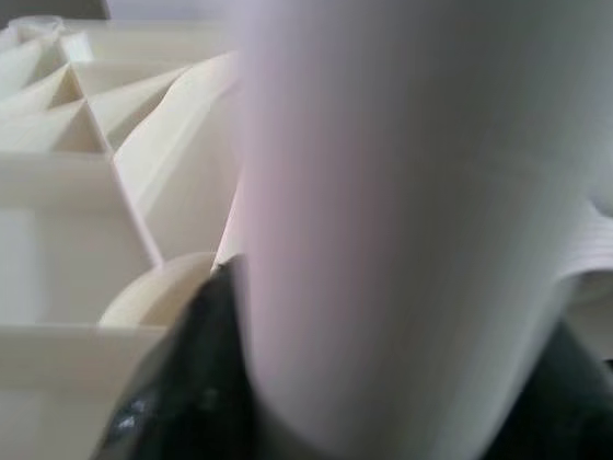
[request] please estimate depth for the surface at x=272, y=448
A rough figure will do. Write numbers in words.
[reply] six centimetres
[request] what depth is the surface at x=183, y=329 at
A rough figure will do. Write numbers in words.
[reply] six centimetres
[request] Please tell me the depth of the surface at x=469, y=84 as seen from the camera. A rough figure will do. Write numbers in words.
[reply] four centimetres
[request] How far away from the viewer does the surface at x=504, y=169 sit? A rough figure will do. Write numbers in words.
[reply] five centimetres
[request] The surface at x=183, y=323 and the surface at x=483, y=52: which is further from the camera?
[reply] the surface at x=183, y=323
